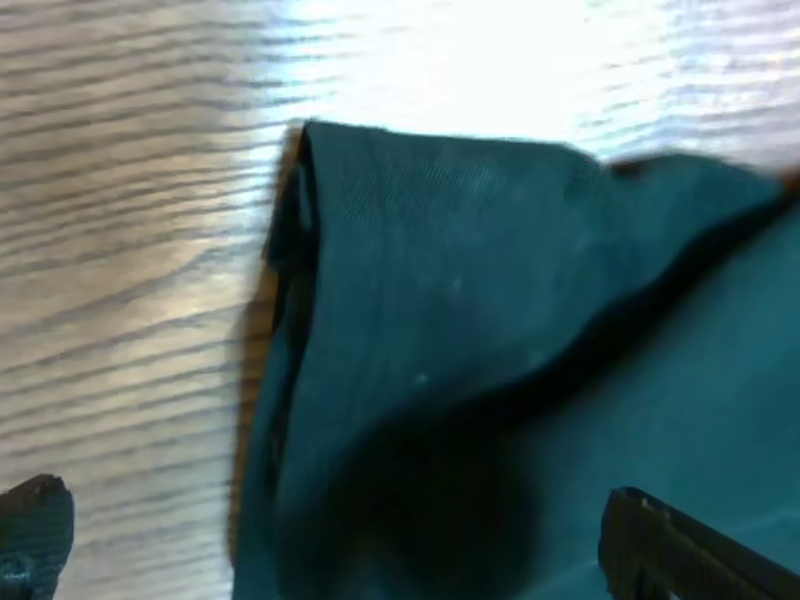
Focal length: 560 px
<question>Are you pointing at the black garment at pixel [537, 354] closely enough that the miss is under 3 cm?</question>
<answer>no</answer>
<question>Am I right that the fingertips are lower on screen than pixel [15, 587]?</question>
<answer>No.</answer>
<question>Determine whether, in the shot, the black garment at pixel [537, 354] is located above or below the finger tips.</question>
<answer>In the shot, the black garment at pixel [537, 354] is above the finger tips.</answer>
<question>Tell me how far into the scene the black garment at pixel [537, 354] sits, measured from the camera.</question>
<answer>Looks like 16.8 cm.</answer>
